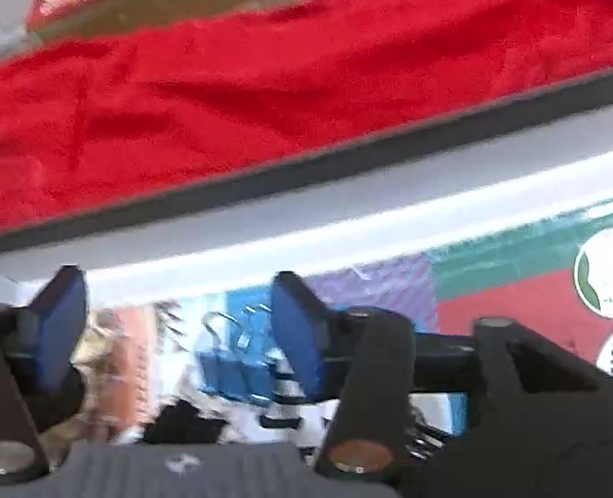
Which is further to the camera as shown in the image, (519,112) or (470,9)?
(470,9)

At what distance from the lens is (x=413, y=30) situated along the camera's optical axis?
245 mm

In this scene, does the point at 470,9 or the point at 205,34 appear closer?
the point at 470,9

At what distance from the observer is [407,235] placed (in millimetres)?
217

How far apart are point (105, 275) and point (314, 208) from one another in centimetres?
9.7

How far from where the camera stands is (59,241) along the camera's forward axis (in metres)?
0.24

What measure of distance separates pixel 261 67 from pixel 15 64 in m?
0.19

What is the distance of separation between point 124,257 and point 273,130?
83mm

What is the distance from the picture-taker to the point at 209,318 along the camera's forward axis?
0.23 meters

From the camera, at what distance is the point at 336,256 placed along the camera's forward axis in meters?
0.22

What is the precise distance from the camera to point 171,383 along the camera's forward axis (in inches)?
8.62

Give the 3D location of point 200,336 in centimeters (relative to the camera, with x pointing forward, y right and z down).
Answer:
(22.5, -3.8, 3.3)

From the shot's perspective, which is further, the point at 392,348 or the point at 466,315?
the point at 466,315

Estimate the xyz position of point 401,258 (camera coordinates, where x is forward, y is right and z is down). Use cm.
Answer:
(21.3, 3.4, 0.4)

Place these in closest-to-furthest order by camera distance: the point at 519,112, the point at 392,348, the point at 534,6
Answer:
the point at 392,348
the point at 519,112
the point at 534,6

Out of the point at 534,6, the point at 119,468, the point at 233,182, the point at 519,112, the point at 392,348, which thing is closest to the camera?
the point at 119,468

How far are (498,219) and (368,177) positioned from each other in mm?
49

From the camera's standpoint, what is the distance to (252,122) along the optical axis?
0.26m

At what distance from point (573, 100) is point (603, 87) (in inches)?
0.46

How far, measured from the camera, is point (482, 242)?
0.673ft

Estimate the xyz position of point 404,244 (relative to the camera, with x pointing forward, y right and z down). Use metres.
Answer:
(0.215, 0.035, -0.001)

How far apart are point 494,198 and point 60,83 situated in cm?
26.3

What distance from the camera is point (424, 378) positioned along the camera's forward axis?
9.4 cm
